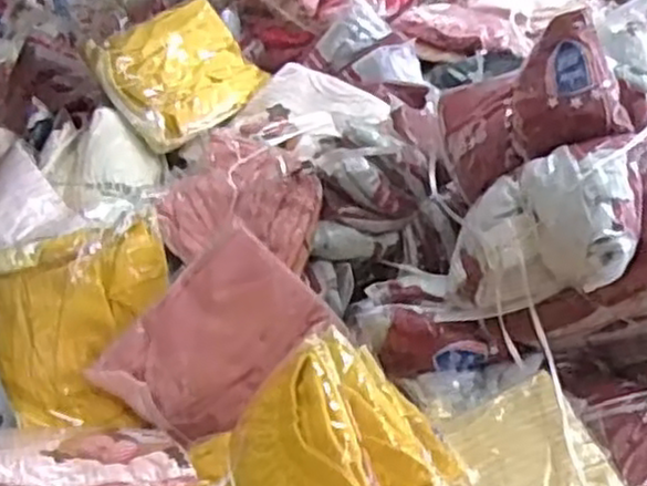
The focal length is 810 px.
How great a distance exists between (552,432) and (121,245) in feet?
1.654

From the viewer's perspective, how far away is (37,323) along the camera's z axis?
2.991 feet

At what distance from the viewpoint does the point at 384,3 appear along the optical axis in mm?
1411

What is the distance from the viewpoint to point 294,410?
74.9 cm

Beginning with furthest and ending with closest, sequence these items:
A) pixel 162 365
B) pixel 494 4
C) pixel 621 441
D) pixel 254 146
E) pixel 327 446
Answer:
1. pixel 494 4
2. pixel 254 146
3. pixel 162 365
4. pixel 621 441
5. pixel 327 446

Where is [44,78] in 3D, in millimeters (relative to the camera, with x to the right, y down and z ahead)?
(-530, -313, 1518)

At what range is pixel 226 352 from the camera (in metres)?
0.937

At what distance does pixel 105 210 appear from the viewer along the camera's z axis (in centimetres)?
98.3

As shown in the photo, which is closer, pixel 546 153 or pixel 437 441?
pixel 437 441

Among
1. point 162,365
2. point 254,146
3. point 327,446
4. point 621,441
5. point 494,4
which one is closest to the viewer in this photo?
point 327,446

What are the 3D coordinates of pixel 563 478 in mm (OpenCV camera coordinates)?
(212, 209, 741)

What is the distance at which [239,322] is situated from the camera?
0.936m

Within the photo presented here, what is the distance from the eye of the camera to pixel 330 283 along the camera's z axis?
101.6 cm

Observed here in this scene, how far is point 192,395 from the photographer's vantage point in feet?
3.083

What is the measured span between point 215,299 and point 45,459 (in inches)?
10.07

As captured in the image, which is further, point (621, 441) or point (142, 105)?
point (142, 105)

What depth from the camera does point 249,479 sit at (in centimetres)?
73.4

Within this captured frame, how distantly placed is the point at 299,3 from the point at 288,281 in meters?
0.648

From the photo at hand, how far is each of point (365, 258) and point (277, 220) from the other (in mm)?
124

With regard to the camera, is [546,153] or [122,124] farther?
[122,124]

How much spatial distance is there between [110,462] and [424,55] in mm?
1254

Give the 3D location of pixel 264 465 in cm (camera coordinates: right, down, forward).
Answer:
(-5.2, 19.7, 72.9)

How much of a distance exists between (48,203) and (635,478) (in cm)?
75.4
